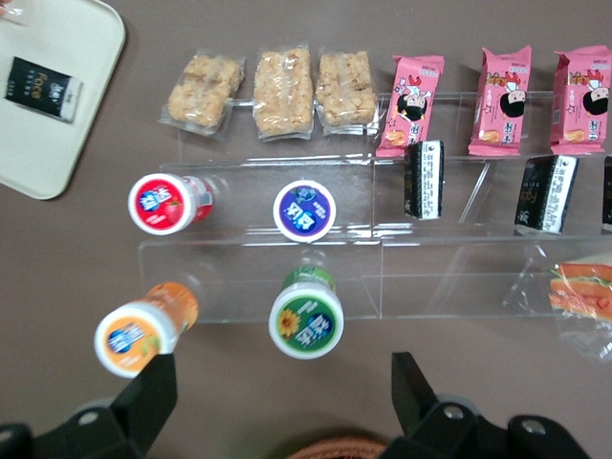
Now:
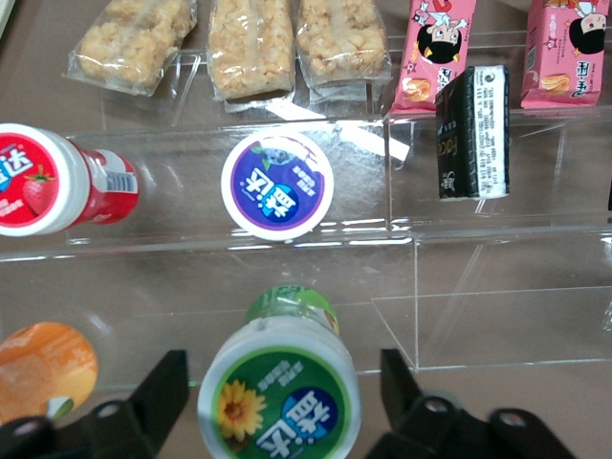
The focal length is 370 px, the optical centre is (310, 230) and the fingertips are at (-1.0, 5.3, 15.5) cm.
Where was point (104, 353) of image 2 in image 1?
[202, 301]
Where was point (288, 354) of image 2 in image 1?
[311, 298]
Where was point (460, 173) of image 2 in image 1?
[412, 203]
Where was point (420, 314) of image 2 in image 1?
[384, 286]
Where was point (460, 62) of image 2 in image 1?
[426, 120]
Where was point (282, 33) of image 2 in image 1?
[306, 94]
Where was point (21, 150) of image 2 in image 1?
[165, 188]
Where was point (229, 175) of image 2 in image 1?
[278, 206]
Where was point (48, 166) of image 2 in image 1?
[179, 197]
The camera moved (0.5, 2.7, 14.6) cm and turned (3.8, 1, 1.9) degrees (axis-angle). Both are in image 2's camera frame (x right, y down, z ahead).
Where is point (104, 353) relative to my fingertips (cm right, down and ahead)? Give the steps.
Match in image 1: (202, 301)
Lens distortion: small
With the camera's turn undone = (202, 301) rotated by (-3.8, -1, -1.9) degrees = (196, 331)
Disparity in x = 196 - 104 = 92 px
Pixels from centre = 196 - 310 = -114 px
Depth = (focal length · move right - pixels from centre · move ahead) / disparity = (370 · 0.5 - (-114) · 14.6) / 92 = (185 - (-1664.4)) / 92 = 1849.4 / 92 = 20.1 cm
Right of the camera ≈ -11.4 cm
Down from the camera ≈ 6.8 cm
From the fingertips = (right, down, depth) - fingertips = (-11.4, 6.8, 20.1) - (-1.0, 5.3, 15.5) = (-10.4, 1.5, 4.6) cm
Is that point where the fingertips would close? no
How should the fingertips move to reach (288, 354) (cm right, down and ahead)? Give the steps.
Match in image 1: (311, 298)
Lens distortion: small
With the camera's turn undone = (311, 298) rotated by (-3.8, -1, -1.9) degrees = (307, 324)
Disparity in y = 324 - 354 = -30 px
Pixels from centre = 324 - 230 = 94 px
Depth = (focal length · move down - pixels from centre · move ahead) / disparity = (370 · 2.7 - 94 · 14.6) / (-30) = (999 - 1372.4) / (-30) = -373.4 / (-30) = 12.4 cm
Right of the camera = (x - centre x) · depth / focal length = (288 - 310) · 12.4 / 370 = -0.7 cm
Down from the camera = (y - centre y) · depth / focal length = (354 - 230) · 12.4 / 370 = 4.2 cm
From the fingertips = (right, down, depth) - fingertips = (-0.7, 4.2, 12.4) - (-1.0, 5.3, 15.5) = (0.3, -1.1, -3.1) cm
Is that point where the fingertips would close? maybe
